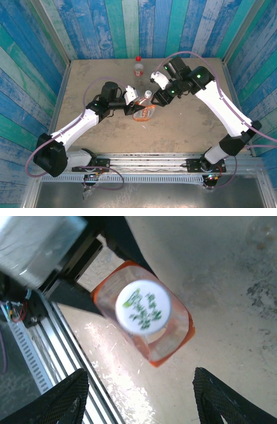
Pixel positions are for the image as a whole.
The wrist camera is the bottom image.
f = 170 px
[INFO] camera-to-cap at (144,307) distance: 0.087 meters.
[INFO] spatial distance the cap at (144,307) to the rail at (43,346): 0.435 meters.
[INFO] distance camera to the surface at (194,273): 0.378 meters.
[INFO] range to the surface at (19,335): 0.454 meters.
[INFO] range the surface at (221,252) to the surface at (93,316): 0.329 meters.
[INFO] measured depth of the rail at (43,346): 0.435 meters.
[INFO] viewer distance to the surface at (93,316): 0.416 meters.
